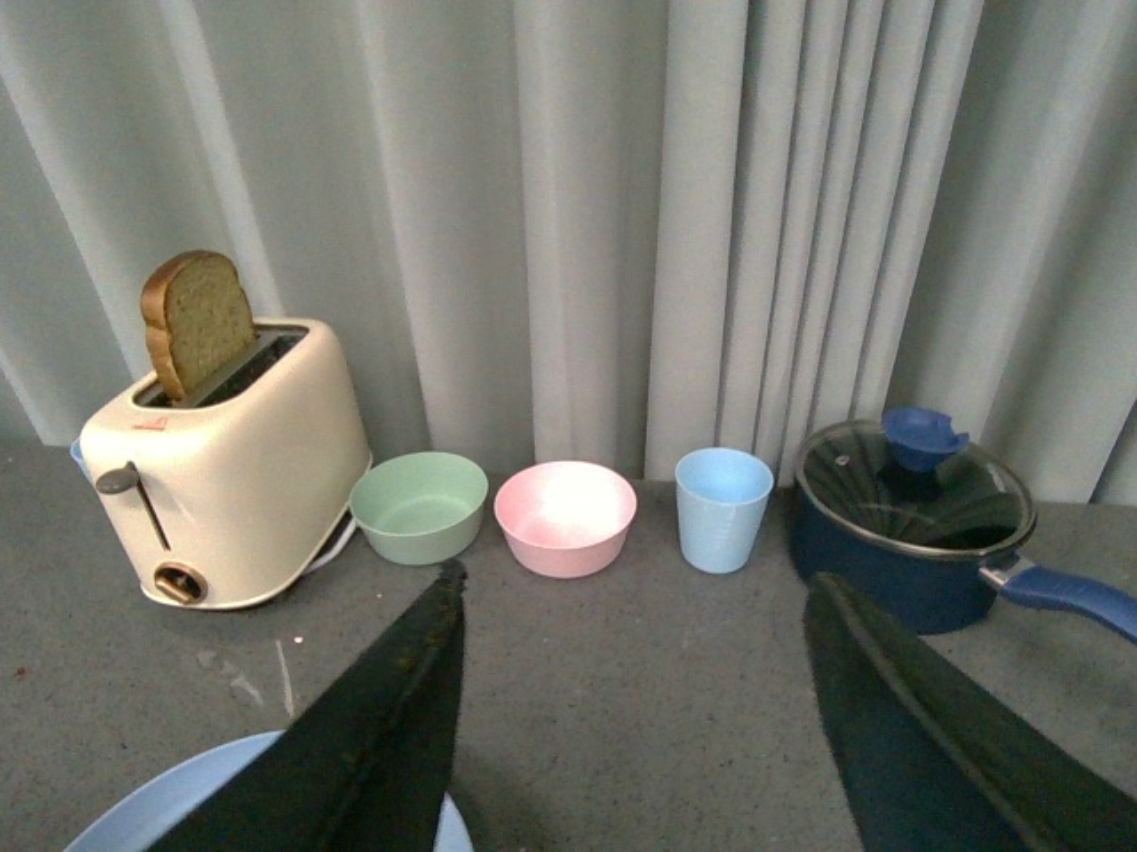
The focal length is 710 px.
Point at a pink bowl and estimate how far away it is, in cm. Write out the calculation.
Position in the image: (565, 513)
Edge pixels: (498, 520), (631, 520)
Size in the image = 631 - 498 = 133 px
Real size ≈ 11.0 cm
Distance from the camera = focal length * real size / size in the image = 710 * 11.0 / 133 = 58.7 cm
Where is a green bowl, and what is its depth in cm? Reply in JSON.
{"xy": [416, 504], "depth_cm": 64.0}
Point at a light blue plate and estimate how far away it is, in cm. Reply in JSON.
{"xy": [164, 799], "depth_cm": 38.0}
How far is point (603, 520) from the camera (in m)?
0.60
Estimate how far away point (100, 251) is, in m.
0.60
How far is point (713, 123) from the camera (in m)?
0.48
